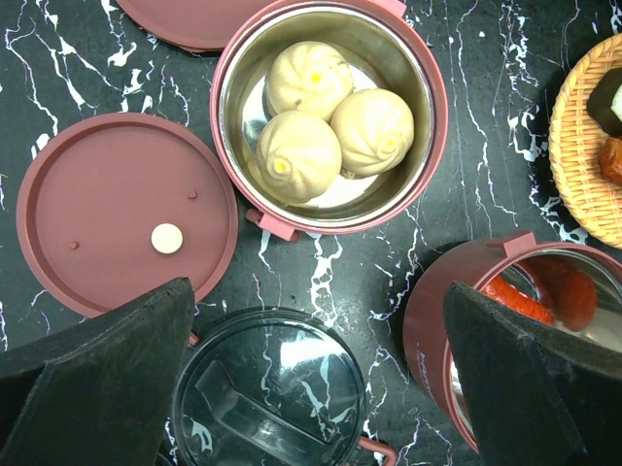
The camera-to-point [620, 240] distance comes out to 32.7 cm.
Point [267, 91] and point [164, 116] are 7.6 cm apart.
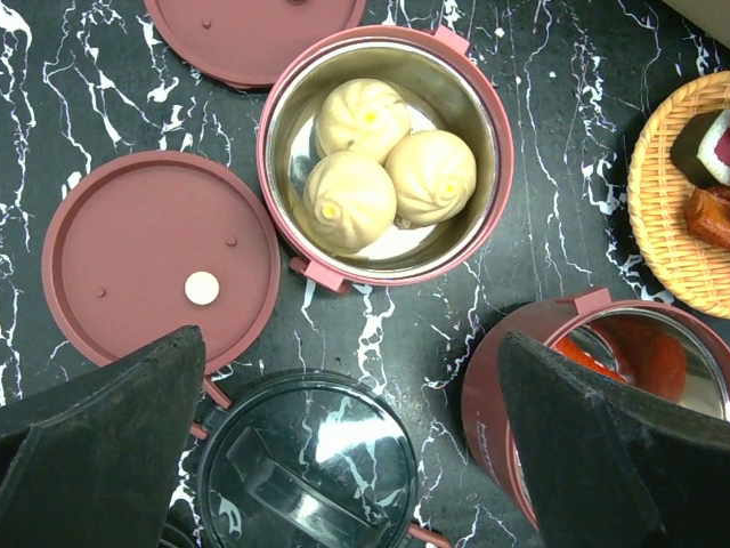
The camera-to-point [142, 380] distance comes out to 10.5 cm.
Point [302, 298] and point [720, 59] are 36.4 cm apart.
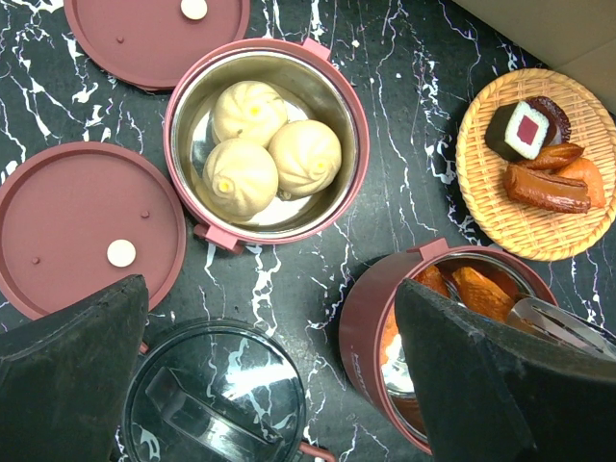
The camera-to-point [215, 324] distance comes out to 33.1 cm.
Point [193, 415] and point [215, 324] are 7.3 cm apart.
